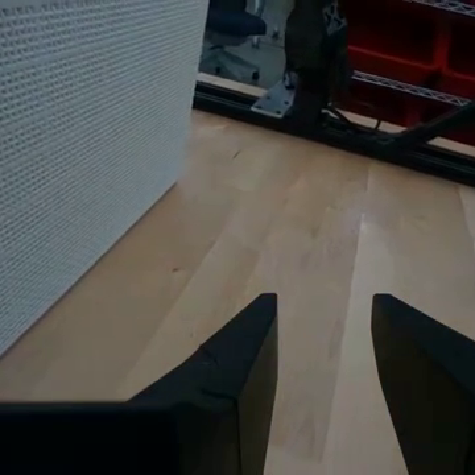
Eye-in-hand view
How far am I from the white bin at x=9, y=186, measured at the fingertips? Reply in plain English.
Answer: Distance is 0.201 m.
